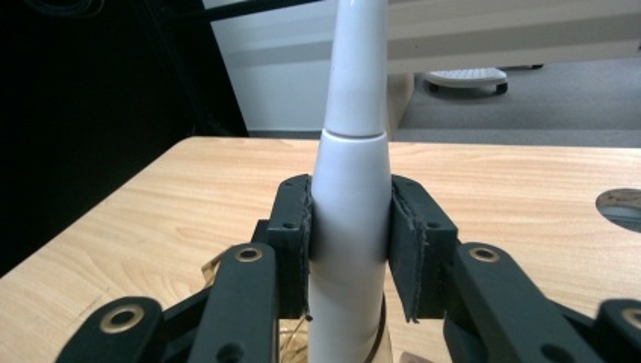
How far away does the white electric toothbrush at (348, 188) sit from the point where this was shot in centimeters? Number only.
8.5

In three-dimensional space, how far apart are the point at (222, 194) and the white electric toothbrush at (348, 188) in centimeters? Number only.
31.9

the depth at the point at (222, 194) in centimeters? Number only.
38.1

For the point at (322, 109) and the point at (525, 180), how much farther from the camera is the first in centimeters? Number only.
115.4

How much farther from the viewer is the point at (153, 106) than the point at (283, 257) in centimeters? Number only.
123.3

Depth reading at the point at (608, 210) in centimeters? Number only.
24.6

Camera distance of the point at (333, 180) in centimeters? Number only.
8.6

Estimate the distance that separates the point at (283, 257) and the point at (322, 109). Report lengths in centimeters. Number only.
140.7

